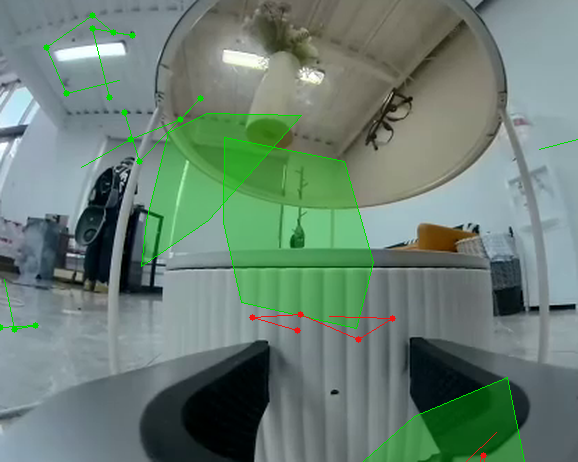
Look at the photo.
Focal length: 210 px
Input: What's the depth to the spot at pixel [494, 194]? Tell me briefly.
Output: Approximately 1.034 meters.
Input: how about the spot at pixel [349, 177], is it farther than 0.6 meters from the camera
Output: nope
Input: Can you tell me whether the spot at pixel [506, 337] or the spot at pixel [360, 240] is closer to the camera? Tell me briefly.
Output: That would be the spot at pixel [506, 337].
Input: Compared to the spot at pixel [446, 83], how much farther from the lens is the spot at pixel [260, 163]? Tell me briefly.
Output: It's 0.240 meters farther away.
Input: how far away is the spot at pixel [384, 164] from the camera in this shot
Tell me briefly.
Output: I'd say 0.384 meters.
